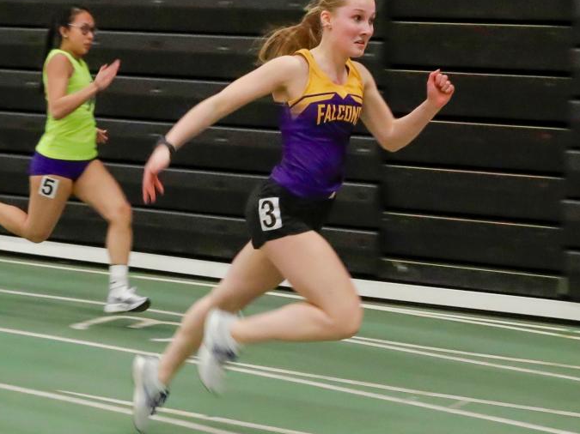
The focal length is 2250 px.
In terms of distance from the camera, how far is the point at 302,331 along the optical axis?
8443 mm

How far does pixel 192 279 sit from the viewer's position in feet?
52.7

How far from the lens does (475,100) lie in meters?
14.3

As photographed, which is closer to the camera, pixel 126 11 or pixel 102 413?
pixel 102 413

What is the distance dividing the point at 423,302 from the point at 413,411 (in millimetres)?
4573

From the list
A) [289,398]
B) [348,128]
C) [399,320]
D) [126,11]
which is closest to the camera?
[348,128]

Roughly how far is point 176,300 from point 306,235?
6.15 metres

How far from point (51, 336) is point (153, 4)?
14.0ft

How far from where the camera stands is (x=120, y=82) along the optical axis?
16586 mm

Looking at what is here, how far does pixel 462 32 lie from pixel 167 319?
267 cm

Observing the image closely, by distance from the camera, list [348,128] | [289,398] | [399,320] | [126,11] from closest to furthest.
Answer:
[348,128] < [289,398] < [399,320] < [126,11]

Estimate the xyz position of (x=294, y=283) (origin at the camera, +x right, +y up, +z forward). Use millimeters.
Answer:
(16, -253, 8531)

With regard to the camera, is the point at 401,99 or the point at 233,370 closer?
the point at 233,370

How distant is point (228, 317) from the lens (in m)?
8.59

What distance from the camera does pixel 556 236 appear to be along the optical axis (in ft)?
45.9

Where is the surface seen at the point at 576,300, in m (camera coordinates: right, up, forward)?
(1.77, -0.52, 13.90)

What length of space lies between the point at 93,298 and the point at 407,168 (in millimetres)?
2226

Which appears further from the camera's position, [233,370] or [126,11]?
[126,11]

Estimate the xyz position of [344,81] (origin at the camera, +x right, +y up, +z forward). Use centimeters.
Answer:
(21, 54, 890)

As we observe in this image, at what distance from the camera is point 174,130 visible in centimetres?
831

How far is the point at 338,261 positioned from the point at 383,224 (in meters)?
6.36

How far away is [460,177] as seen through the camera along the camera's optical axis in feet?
47.5

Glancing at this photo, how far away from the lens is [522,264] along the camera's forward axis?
46.7 feet
